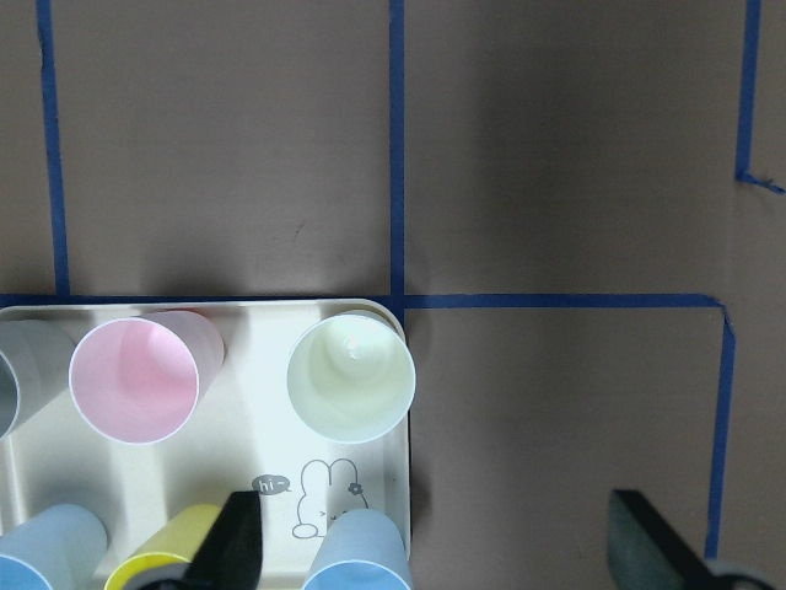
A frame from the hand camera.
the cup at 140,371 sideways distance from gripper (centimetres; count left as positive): 18
